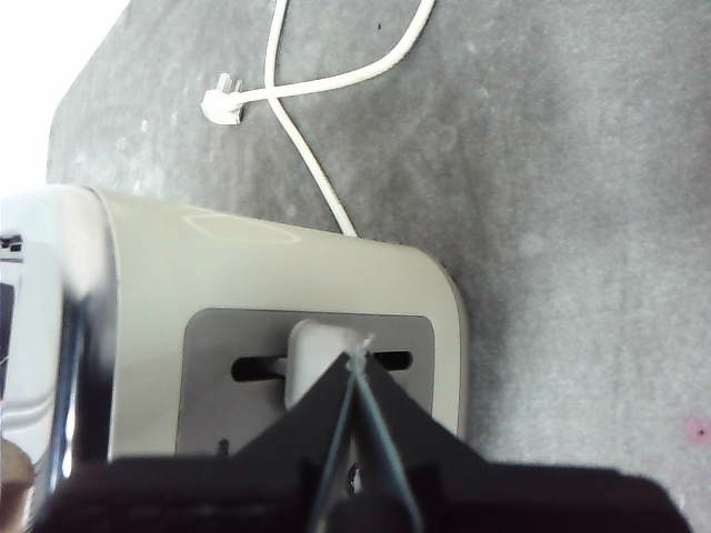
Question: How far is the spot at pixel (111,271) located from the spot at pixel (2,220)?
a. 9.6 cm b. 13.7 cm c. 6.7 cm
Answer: c

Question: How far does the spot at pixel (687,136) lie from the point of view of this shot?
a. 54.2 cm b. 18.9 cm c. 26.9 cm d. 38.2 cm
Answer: b

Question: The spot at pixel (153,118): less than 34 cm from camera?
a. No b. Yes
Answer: a

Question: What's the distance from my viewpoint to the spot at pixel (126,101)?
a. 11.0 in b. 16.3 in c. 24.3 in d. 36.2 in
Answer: c

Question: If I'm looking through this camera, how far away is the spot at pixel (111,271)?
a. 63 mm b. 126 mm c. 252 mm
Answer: b

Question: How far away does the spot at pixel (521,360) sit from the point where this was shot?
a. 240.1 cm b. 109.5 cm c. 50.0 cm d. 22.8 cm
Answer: d

